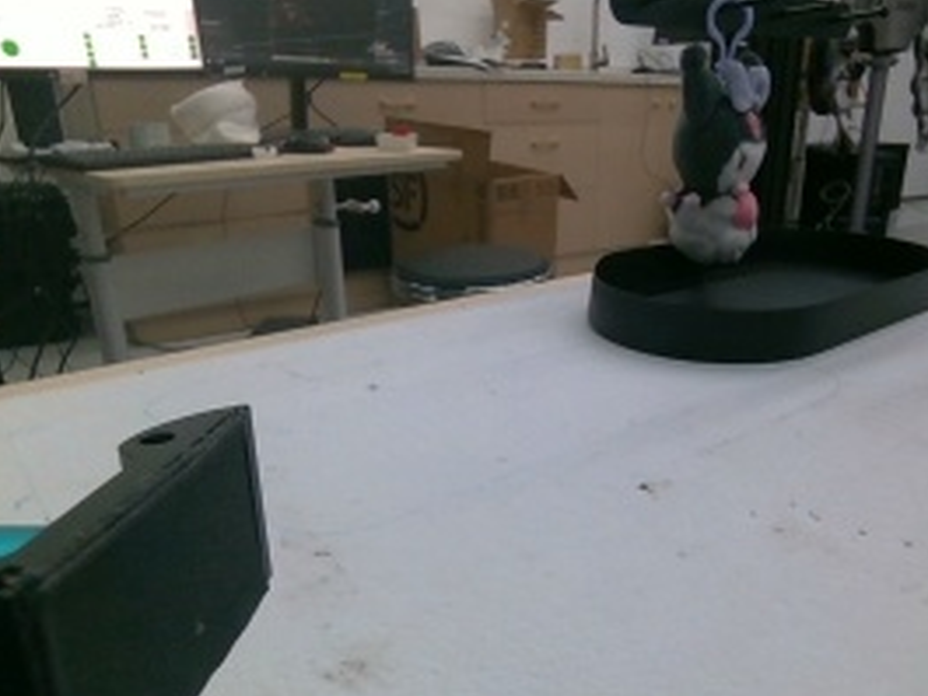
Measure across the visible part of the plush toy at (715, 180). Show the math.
Physical span ≈ 14.5 cm
Opposite edges: (707, 261), (729, 42)
Span in the image = √((729 − 707)² + (261 − 42)²) = 220 px
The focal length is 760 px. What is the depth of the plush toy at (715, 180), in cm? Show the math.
Depth = focal length × physical span ÷ span in the image = 760 × 14.5 ÷ 220 = 50.1 cm
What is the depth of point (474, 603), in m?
0.22
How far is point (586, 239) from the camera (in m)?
3.09
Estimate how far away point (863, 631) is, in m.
0.21
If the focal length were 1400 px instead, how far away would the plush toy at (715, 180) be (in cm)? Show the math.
Depth = focal length × physical span ÷ span in the image = 1400 × 14.5 ÷ 220 = 92.3 cm
